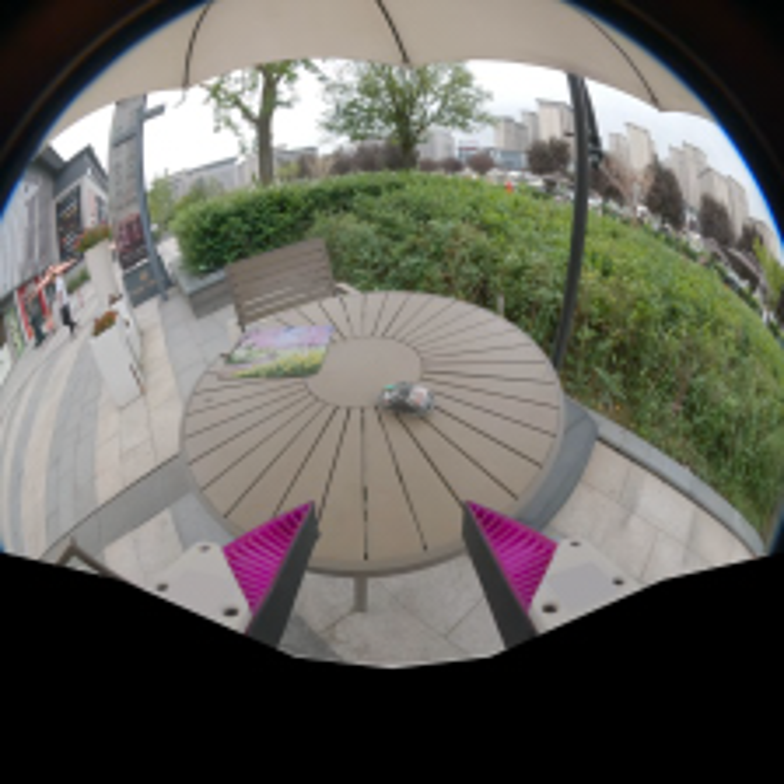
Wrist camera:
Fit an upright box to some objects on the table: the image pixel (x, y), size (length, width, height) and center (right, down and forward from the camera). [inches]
1. crumpled plastic wrapper: [407, 397]; [3.9, 1.5, 1.4]; [1.0, 0.6, 21.5] in

